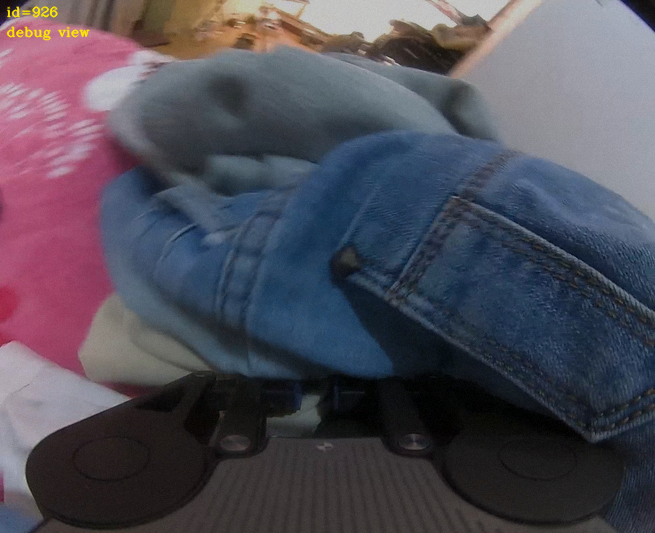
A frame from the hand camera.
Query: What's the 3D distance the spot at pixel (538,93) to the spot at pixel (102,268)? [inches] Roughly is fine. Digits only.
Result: 47
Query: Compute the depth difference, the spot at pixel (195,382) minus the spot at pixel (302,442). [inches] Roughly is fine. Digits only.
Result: 1
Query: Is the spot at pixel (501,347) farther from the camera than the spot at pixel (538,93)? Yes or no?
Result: No
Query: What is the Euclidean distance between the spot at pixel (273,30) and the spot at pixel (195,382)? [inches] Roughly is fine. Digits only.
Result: 104
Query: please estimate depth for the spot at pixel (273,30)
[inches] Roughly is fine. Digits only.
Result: 70
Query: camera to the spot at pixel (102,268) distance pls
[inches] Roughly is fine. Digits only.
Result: 7
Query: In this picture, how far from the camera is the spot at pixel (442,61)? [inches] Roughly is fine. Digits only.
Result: 42
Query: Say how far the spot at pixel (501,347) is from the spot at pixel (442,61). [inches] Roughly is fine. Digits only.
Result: 59
